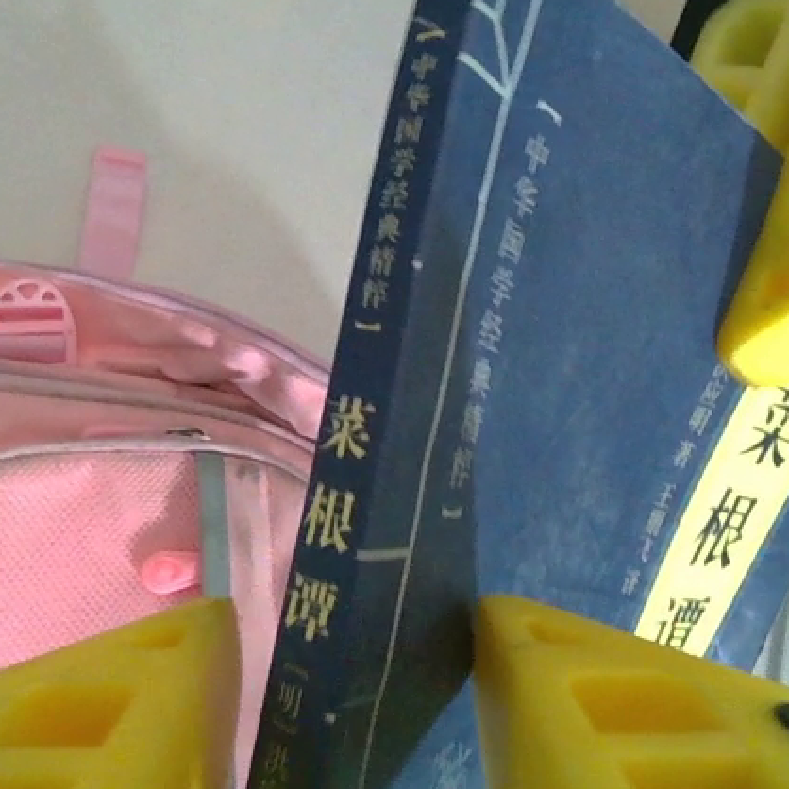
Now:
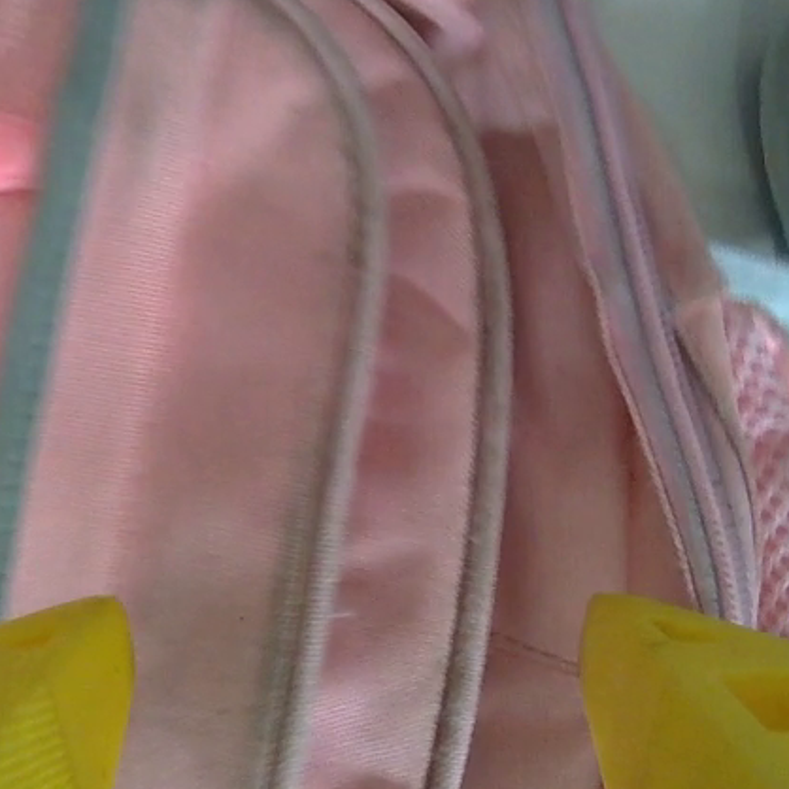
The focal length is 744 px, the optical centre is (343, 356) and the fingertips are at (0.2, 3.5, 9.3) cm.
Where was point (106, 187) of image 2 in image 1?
[240, 576]
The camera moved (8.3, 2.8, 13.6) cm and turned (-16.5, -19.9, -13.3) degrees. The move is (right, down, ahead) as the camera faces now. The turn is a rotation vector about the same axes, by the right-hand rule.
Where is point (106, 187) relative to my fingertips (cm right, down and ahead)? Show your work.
Match in image 1: (240, 576)
Lens distortion: small
Corrected for the turn = (240, 576) rotated by (16.5, 19.9, 13.3) degrees = (478, 357)
Shift in x = 478 − 106 = 372 px
Pixels from centre = 478 − 343 = 135 px
Depth = (focal length × move right − pixels from centre × move ahead) / shift = (744 × 8.3 − 135 × 13.6) / 372 = (6175.2 − 1836) / 372 = 4339.2 / 372 = 11.7 cm
Right of the camera = (x − centre x) × depth / focal length = (106 − 343) × 11.7 / 744 = -3.7 cm
Down from the camera = (y − centre y) × depth / focal length = (187 − 356) × 11.7 / 744 = -2.7 cm
From the fingertips = (right, down, depth) − fingertips = (-3.7, -2.7, 11.7) − (0.2, 3.5, 9.3) = (-3.9, -6.2, 2.4) cm
Would the fingertips close on that exact spot? no
